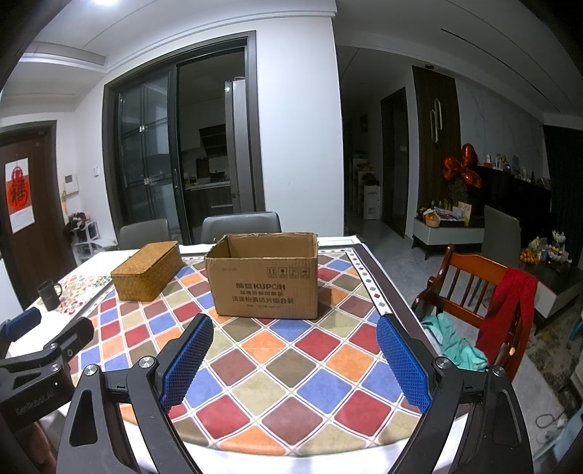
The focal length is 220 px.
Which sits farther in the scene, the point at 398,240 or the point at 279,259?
the point at 398,240

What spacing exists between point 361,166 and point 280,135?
2795 mm

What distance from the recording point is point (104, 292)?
1.887 ft

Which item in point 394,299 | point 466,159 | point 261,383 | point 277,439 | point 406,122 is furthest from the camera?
point 406,122

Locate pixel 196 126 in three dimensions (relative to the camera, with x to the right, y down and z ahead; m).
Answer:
(-1.697, -2.146, 3.184)

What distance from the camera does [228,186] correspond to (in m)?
3.475

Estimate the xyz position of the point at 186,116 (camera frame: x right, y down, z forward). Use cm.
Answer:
(-190.2, -235.1, 309.1)

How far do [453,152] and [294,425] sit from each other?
9.821 feet

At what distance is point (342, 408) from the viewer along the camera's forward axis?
0.269 metres

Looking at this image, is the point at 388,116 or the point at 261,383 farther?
the point at 388,116

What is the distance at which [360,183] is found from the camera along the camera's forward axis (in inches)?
143.92

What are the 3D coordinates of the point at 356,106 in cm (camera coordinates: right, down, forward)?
(120.5, -284.8, 364.4)

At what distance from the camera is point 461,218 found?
208.1 cm

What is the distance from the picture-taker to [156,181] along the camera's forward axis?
1.660m

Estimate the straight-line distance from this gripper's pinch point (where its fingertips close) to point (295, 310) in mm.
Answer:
346

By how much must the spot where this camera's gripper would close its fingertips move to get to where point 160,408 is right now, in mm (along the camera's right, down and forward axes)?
(-44, 13, -81)

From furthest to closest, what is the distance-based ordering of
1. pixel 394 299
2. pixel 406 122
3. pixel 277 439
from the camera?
pixel 406 122 → pixel 394 299 → pixel 277 439

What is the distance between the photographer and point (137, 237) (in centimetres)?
102.1

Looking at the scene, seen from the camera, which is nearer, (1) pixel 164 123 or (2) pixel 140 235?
(2) pixel 140 235

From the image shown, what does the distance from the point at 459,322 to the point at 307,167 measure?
5.359ft

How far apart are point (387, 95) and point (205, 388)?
375.3 cm

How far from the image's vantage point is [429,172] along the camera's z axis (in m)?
2.183

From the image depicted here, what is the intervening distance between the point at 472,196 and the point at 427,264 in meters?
1.105

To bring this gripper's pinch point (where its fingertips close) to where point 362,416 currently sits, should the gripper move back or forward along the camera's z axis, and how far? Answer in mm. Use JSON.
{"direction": "forward", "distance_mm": 122}

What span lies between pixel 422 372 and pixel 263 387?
322 mm

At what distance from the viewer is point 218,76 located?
2.355m

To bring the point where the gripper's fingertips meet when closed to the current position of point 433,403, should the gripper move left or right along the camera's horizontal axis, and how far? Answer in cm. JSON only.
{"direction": "right", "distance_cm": 4.5}
